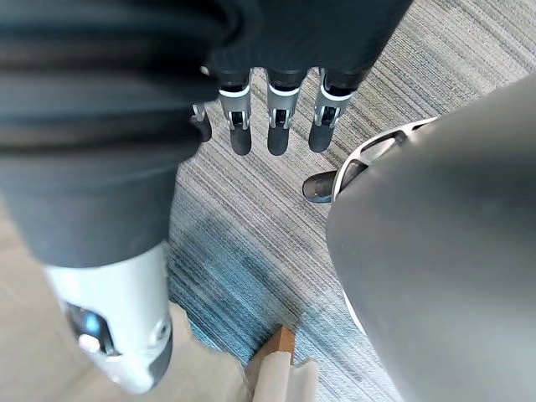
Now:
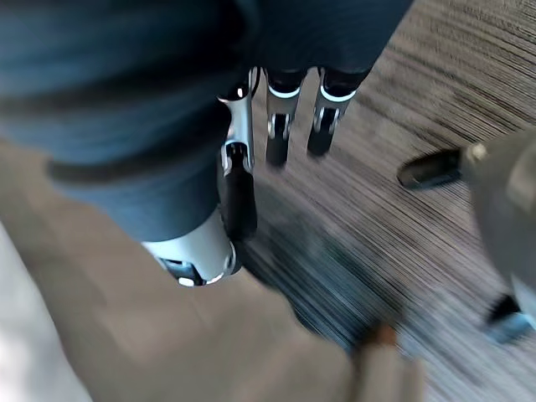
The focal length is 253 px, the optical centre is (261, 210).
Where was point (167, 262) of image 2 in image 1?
on the gripper
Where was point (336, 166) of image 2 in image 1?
[250, 171]
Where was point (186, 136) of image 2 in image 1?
on the gripper
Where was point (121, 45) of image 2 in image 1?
on the gripper
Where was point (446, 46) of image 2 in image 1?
hidden
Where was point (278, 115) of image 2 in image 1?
on the gripper
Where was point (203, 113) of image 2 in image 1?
on the gripper
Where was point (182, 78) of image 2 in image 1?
on the gripper
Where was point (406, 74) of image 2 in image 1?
hidden
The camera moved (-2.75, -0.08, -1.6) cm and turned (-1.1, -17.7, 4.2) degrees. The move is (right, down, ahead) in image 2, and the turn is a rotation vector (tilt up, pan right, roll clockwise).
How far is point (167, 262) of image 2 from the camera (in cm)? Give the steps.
Same point in image 1: it moves with the camera, so can't triangulate
Estimated depth: about 10.9 cm
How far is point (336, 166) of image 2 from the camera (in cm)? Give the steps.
Same point in image 1: (250, 171)
Lens distortion: small
Without the rotation = (250, 171) rotated by (1.1, 17.7, -4.2) degrees = (327, 163)
Shift in x = 327 - 336 = -9 px, too small to triangulate
Estimated depth: about 60.6 cm
